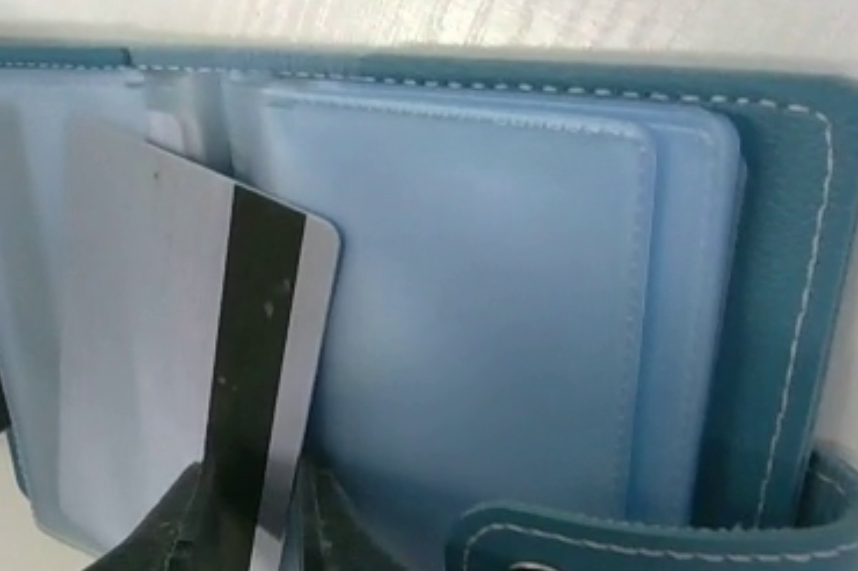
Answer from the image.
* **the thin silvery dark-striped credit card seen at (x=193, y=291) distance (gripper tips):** 1.3 inches
